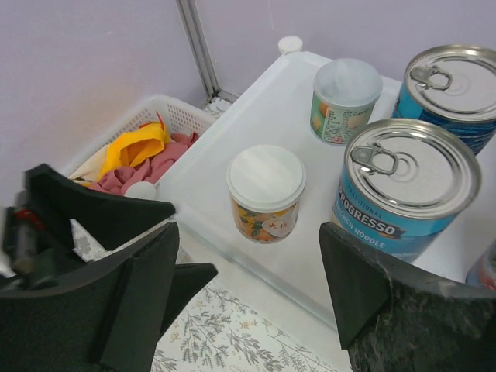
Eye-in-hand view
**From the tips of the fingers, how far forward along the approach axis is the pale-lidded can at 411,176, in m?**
Around 0.053m forward.

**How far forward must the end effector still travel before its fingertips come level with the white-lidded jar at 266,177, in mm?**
Estimated 85mm.

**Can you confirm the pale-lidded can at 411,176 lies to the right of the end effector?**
yes

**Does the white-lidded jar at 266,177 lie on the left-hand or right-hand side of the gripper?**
For the white-lidded jar at 266,177, it's right.

